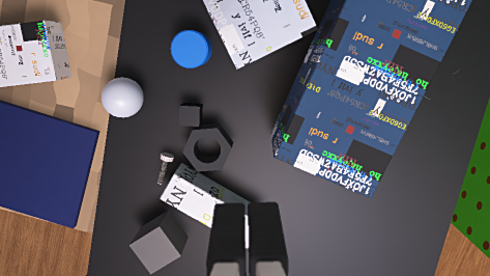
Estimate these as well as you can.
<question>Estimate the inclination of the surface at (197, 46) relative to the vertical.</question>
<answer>Roughly 90 deg</answer>
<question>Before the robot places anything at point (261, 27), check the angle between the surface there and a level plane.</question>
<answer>Roughly 0 deg</answer>
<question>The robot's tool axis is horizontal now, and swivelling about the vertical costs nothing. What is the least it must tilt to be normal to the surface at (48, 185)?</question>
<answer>Roughly 90 deg</answer>
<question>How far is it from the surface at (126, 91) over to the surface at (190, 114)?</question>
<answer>Roughly 2 inches</answer>
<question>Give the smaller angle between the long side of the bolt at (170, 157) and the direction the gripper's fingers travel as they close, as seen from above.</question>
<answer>Roughly 72 deg</answer>
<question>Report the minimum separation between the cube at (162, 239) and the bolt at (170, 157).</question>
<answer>Roughly 1 inch</answer>
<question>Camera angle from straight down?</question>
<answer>Roughly 14 deg</answer>
